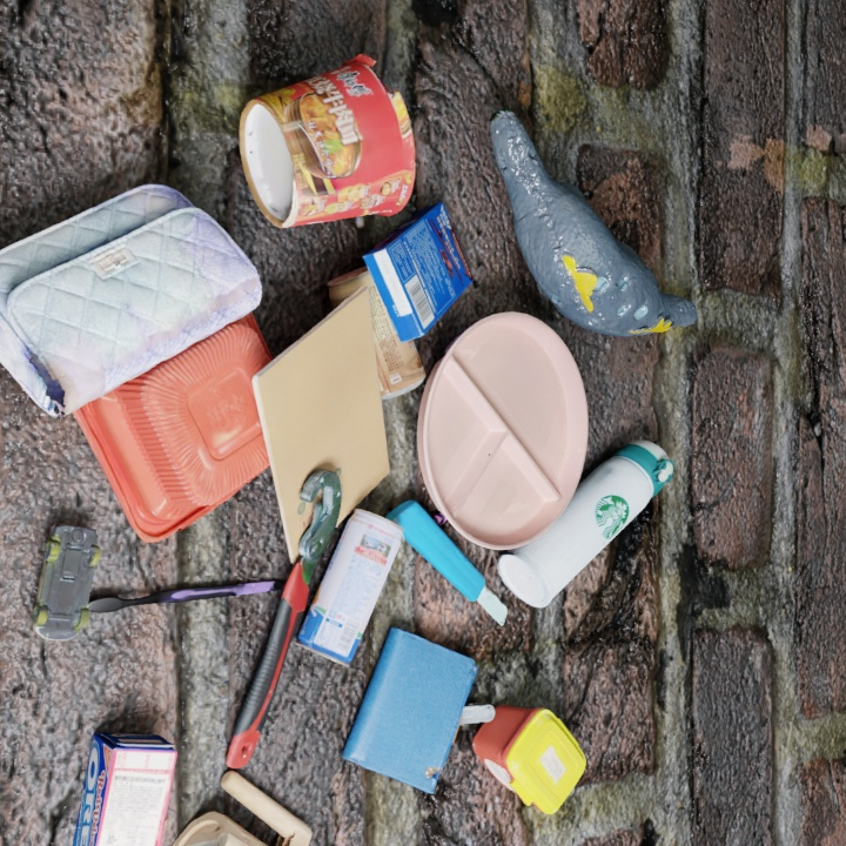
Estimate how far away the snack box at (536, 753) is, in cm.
107.3
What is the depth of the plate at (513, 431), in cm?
104.6
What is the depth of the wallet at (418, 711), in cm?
102.6
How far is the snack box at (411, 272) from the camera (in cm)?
99.5
